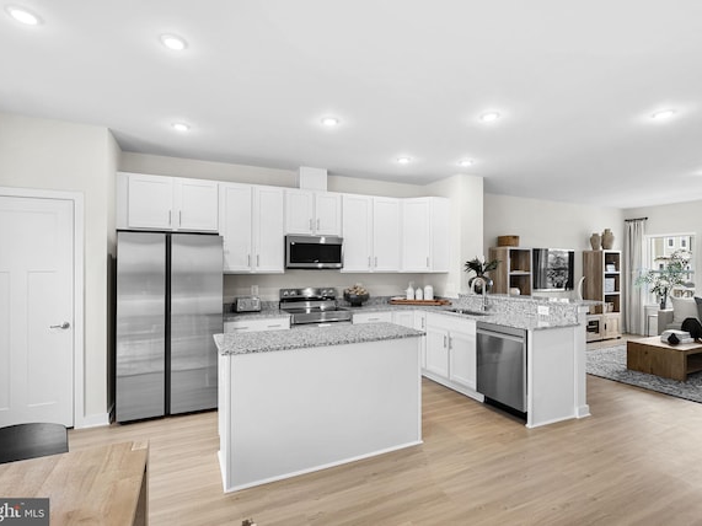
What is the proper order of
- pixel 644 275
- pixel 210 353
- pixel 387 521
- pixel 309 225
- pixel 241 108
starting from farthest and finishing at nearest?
pixel 644 275 > pixel 309 225 > pixel 210 353 > pixel 241 108 > pixel 387 521

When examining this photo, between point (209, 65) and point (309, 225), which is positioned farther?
point (309, 225)

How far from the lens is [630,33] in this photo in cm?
197

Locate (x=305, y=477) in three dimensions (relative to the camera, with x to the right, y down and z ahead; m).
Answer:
(-0.30, 1.44, 2.48)

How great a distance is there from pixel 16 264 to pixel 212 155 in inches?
81.7

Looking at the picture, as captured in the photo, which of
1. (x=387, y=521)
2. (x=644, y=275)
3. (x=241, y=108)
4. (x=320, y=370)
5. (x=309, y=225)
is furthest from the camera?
(x=644, y=275)

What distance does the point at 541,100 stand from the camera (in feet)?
9.20

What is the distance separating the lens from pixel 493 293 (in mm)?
6022

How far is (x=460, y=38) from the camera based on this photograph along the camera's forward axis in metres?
2.05

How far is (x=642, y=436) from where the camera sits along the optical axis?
304cm

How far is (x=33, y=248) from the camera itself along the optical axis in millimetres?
3225

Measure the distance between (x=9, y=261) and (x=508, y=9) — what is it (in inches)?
161

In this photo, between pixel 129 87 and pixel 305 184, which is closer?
pixel 129 87

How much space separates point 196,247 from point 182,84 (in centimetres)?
154

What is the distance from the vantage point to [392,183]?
5574 millimetres

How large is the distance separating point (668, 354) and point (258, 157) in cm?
564

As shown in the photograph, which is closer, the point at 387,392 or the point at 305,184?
the point at 387,392

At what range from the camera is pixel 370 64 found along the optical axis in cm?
235

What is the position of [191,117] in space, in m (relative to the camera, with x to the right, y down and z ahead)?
(-1.38, -1.26, 3.21)

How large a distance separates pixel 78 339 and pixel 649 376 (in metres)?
6.50

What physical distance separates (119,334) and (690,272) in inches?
363

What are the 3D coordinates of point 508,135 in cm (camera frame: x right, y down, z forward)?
(155, -125, 357)

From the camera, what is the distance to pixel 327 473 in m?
2.52
